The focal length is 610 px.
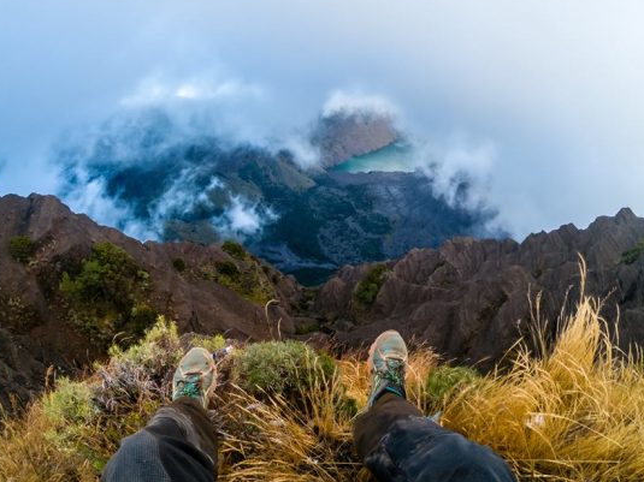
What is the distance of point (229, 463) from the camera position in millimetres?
3912

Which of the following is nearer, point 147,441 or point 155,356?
point 147,441

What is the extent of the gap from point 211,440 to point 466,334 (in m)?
51.3

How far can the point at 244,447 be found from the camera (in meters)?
3.93

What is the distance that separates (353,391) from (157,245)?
2008 inches

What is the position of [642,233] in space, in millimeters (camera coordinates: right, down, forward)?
(36046, -797, 69958)

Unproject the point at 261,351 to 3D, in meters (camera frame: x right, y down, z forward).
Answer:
(-0.48, 0.89, 4.90)

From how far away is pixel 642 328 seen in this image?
1328 inches

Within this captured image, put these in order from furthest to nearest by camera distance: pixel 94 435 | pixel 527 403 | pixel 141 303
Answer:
pixel 141 303 → pixel 94 435 → pixel 527 403

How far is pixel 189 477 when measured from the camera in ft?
8.57

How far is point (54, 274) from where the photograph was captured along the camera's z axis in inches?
1381

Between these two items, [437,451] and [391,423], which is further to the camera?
[391,423]

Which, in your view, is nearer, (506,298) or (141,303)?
(141,303)

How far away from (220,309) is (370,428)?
37993 millimetres

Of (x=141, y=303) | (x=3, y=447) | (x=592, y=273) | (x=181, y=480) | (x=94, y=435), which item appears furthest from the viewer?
(x=592, y=273)

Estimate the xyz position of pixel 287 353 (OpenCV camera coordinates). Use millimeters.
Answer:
(-275, 890, 4817)

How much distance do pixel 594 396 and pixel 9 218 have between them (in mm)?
40576

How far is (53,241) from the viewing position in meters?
36.9

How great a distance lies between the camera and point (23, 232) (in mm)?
37630

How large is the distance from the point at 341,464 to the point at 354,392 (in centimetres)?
124

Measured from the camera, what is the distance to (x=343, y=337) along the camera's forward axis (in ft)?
196

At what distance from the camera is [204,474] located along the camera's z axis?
2748mm

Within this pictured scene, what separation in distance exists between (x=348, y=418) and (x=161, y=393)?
150 cm
